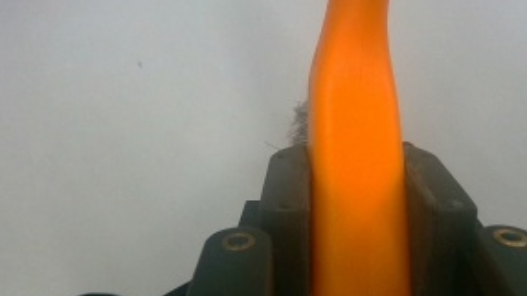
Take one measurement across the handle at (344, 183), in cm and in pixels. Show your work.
Actual span ≈ 2.0 cm
Endpoints: (313, 183), (404, 183)
Span in the image = 404 − 313 = 91 px
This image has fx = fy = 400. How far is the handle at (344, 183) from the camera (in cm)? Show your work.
Depth = focal length × actual span ÷ span in the image = 400 × 2.0 ÷ 91 = 8.8 cm
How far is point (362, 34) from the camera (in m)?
0.080
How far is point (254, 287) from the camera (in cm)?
6.1
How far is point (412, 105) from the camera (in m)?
0.190
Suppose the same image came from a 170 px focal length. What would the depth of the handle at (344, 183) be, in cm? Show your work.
Depth = focal length × actual span ÷ span in the image = 170 × 2.0 ÷ 91 = 3.7 cm
